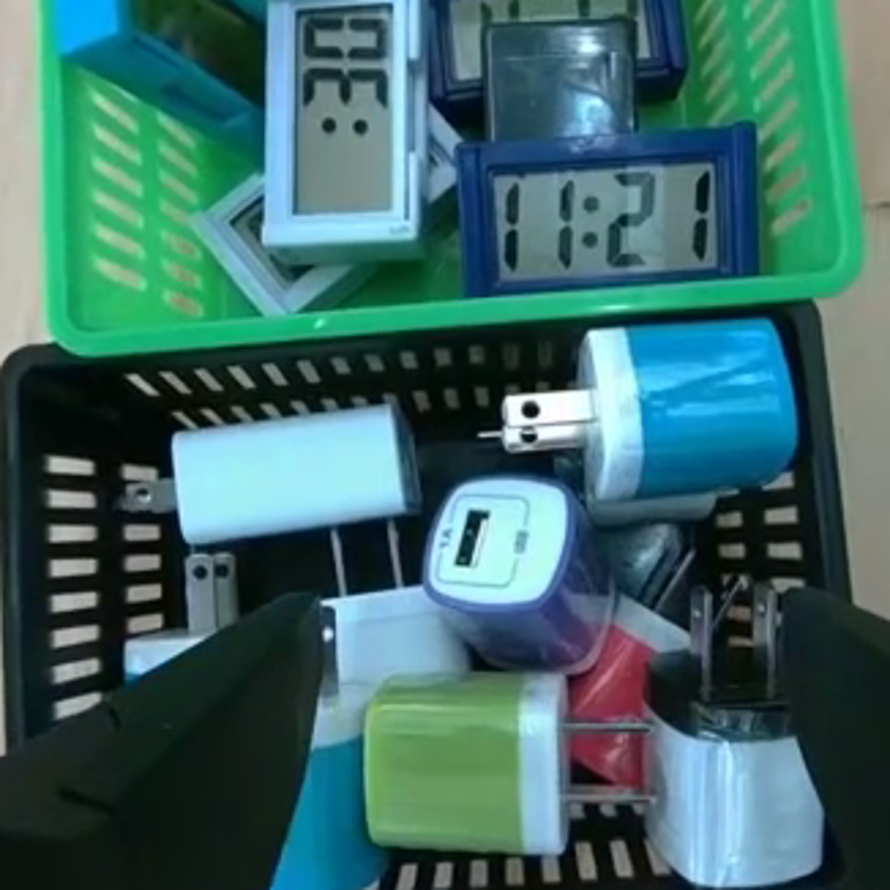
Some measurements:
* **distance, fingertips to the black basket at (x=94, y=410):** 0.12 m.
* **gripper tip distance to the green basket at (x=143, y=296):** 0.13 m.
